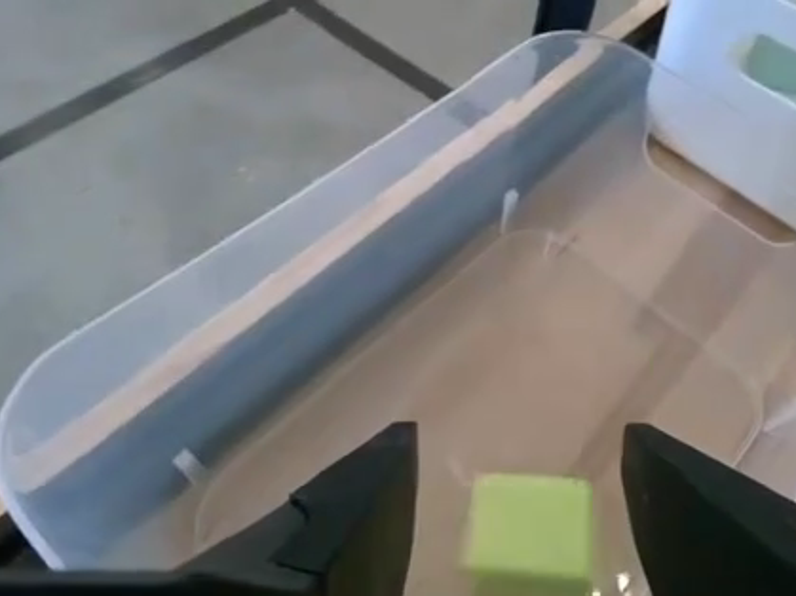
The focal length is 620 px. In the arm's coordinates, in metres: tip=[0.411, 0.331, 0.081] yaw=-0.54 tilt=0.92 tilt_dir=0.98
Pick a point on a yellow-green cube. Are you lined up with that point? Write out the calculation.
Yellow-green cube: pixel (529, 532)
Where the gripper would land if lowered straight down: (500, 543)
Error right in the picture ≈ 0.008 m
Error up in the picture ≈ 0.002 m
Picture right, in the arm's axes = (cos(yaw), sin(yaw)) = (cos(-0.54), sin(-0.54)) = (0.858, -0.514)
Picture up, in the arm's axes = (-sin(yaw), cos(yaw)) = (0.514, 0.858)
Move = error right × picture right + error up × picture up = 0.008 × (0.858, -0.514) + 0.002 × (0.514, 0.858) = (0.008, -0.002) m
Goal = tip + move = (0.411, 0.331) + (0.008, -0.002) = (0.419, 0.329) m
Distance to move = √(0.008² + (-0.002)²) = 0.008 m
Lined up (within 0.02 m)? 0.008 < 0.02, so yes
